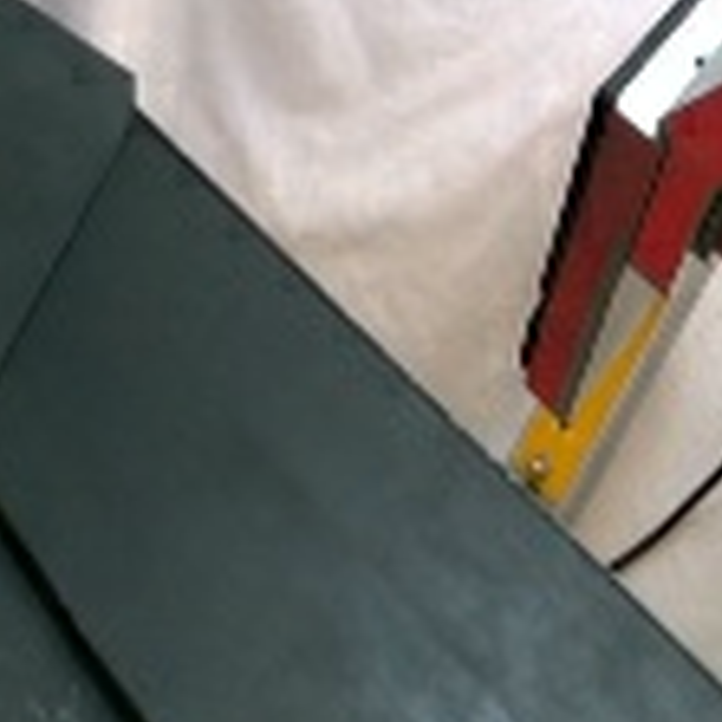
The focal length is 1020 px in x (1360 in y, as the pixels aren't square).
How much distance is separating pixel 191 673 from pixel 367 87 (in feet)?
1.197

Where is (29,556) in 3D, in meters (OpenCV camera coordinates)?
(-0.159, 0.070, 0.479)

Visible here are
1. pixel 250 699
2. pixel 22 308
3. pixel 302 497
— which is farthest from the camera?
pixel 22 308

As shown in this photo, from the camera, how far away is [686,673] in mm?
475

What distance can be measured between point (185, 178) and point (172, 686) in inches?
9.98

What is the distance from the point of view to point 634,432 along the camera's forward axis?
23.78 inches

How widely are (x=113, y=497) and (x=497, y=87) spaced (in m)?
0.320

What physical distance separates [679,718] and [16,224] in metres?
0.382

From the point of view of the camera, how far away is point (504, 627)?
479 millimetres

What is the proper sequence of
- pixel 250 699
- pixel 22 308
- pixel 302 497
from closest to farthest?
pixel 250 699, pixel 302 497, pixel 22 308

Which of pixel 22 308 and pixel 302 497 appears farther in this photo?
pixel 22 308

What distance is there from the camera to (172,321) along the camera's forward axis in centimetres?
55.7

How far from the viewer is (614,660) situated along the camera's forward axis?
0.476 meters

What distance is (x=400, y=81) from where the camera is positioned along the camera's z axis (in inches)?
27.47

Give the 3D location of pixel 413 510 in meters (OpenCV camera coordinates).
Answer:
(0.024, 0.054, 0.508)

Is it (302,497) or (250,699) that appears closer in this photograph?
(250,699)

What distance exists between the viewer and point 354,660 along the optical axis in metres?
0.462

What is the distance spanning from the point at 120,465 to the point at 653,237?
41.9cm

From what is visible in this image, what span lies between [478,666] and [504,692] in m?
0.014

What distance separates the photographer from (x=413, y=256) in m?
0.659

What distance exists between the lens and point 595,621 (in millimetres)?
485

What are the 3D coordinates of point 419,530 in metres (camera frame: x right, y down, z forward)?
(0.027, 0.061, 0.502)
